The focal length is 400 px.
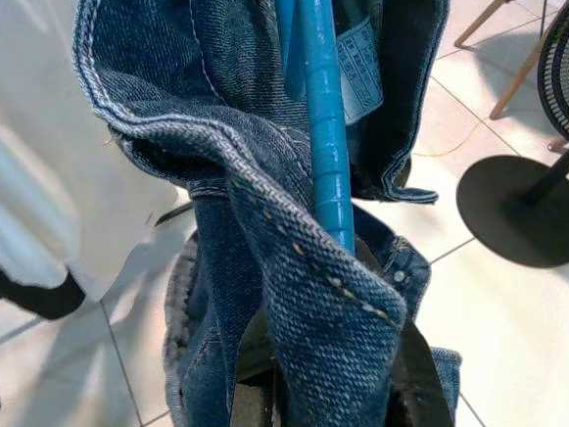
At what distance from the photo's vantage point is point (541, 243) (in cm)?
90.3

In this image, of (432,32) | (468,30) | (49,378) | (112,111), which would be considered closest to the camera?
(112,111)

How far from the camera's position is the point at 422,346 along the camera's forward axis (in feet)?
0.24

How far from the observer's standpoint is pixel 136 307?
83.8 cm

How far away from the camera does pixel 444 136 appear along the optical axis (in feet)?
3.54

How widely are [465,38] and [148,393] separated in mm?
1325

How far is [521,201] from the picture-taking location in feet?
3.14

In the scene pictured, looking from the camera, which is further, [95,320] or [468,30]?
[468,30]

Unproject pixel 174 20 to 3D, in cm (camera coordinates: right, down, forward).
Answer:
(-3.3, -5.8, 11.7)

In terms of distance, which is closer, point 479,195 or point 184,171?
point 184,171

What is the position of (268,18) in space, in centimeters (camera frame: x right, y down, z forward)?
(-0.6, -6.7, 13.4)

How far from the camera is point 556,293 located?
860 millimetres

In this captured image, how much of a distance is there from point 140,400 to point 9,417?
0.24 metres

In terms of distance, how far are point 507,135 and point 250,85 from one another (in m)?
1.14

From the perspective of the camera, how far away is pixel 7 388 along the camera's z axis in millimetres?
754

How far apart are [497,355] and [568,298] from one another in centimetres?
22.2

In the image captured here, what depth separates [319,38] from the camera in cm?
10.1

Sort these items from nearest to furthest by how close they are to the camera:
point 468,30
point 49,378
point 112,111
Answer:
1. point 112,111
2. point 49,378
3. point 468,30

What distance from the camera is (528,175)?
99.8cm

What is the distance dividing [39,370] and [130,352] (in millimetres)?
178

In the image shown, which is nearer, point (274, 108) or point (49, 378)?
point (274, 108)

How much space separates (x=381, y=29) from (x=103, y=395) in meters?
0.83

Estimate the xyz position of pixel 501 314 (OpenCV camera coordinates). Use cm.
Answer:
(45.4, 21.2, 83.2)
